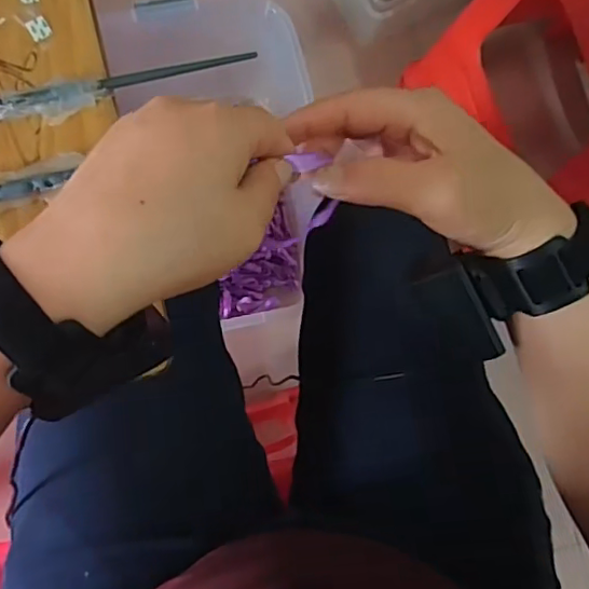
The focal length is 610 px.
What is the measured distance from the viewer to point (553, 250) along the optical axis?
1.038 feet

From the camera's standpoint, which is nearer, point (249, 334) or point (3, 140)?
point (3, 140)

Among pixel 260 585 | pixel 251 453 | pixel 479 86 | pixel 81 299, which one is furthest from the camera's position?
pixel 479 86

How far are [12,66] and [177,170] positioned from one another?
0.175 meters

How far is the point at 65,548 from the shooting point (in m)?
0.415

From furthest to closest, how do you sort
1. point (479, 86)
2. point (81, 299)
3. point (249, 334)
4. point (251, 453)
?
1. point (249, 334)
2. point (479, 86)
3. point (251, 453)
4. point (81, 299)

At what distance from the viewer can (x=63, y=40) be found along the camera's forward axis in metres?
0.344

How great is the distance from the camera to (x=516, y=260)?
0.326m

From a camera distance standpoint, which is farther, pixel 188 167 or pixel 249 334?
pixel 249 334

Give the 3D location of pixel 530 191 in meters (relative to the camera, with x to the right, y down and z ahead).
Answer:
(0.118, -0.052, 0.319)

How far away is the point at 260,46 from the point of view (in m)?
0.899

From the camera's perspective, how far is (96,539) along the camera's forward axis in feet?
1.364

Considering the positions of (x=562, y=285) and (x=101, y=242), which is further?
(x=562, y=285)

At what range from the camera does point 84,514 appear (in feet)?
1.377

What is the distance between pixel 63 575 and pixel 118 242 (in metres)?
0.302

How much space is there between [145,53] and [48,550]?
2.270 feet

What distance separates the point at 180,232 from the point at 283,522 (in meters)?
0.296

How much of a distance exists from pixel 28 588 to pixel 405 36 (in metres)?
1.075

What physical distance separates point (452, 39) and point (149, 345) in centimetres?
88.4

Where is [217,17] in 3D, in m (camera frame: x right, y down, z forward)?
(-0.112, -0.393, 0.879)

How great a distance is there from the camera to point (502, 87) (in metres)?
1.153

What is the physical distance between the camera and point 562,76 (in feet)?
3.949

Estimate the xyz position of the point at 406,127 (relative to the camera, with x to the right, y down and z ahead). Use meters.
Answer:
(0.054, -0.081, 0.307)
